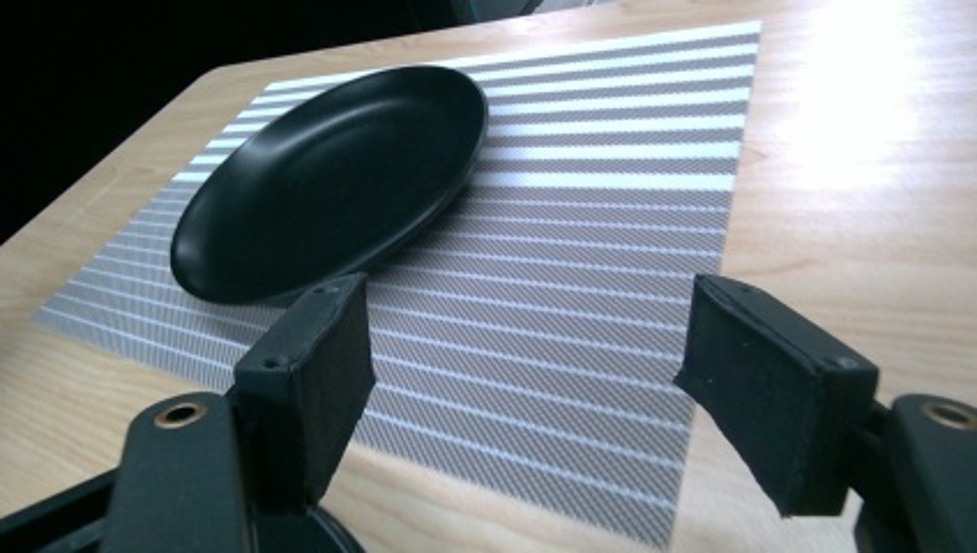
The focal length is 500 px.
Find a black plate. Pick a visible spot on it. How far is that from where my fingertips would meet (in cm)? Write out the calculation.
Where the fingertips would meet: at (527, 305), depth ≈ 11.2 cm
Black plate: at (328, 190), depth ≈ 32.9 cm
Forward = object depth - fingertip depth = 32.9 - 11.2 = 21.7 cm
Right of the fingertips ≈ -11.3 cm
Down from the fingertips ≈ -6.3 cm
Total distance = √(forward² + right² + down²) = √(21.7² + (-11.3)² + (-6.3)²) = 25.3 cm
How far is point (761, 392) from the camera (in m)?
0.078
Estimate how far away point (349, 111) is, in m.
0.369
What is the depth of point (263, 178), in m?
0.355
